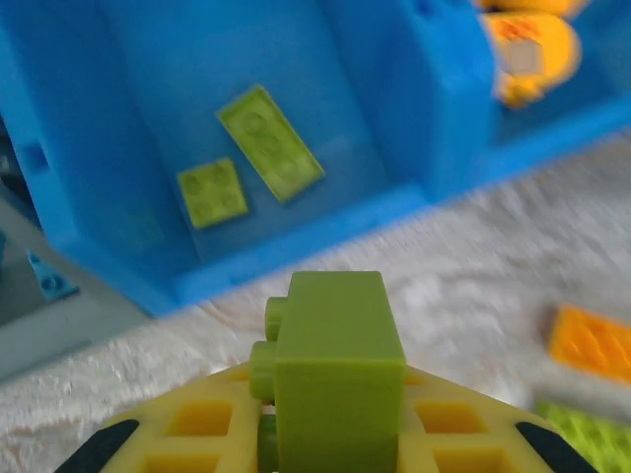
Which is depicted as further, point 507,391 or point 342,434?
point 507,391

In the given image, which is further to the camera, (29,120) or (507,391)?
(507,391)

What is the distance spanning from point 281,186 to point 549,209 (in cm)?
16.6

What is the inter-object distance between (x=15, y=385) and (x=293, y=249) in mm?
201

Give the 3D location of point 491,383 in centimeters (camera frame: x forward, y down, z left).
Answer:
(23.4, 9.0, -10.4)

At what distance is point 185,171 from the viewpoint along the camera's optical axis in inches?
8.59

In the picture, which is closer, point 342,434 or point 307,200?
point 342,434

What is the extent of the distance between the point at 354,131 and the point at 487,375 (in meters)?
0.170

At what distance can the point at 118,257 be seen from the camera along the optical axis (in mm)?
150

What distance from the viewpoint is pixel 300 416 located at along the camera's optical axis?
0.194 ft

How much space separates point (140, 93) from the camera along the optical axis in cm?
23.8

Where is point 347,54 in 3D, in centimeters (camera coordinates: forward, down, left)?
(22.1, -10.5, -1.6)

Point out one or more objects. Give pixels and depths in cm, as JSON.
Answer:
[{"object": "square plate", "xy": [210, 192], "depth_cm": 21.9}, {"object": "long plate", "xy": [269, 141], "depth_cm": 22.8}]

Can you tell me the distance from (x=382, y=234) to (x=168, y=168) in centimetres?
13.7

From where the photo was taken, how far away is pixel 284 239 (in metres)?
0.182

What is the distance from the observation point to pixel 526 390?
0.767ft

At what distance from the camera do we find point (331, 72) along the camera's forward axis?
9.43 inches

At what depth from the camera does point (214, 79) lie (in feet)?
0.787
